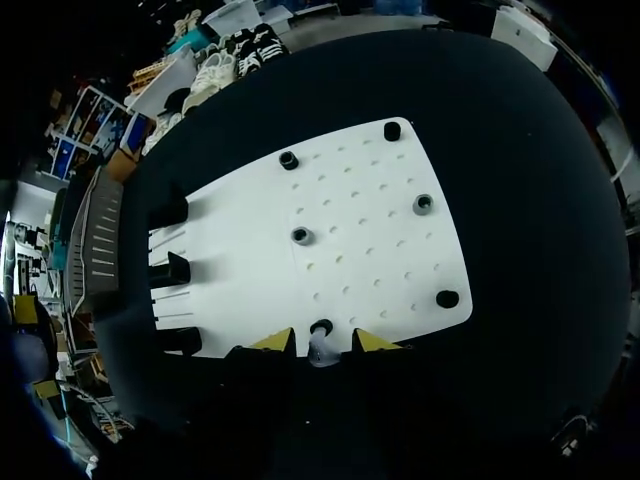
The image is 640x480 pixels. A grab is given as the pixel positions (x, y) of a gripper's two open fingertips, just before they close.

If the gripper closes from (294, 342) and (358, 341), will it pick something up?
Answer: Yes

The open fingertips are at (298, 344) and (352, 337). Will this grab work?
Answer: Yes

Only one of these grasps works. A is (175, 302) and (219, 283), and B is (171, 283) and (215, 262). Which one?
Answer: B

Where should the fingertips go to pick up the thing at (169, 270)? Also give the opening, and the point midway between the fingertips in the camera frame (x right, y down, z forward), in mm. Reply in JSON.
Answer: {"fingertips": [[188, 296], [191, 242]], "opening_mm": 46, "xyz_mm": [-116, 16, 155]}

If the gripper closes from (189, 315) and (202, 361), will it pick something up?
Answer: Yes

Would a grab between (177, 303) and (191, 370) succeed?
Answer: Yes

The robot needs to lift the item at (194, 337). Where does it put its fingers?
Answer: [[180, 315], [189, 359]]

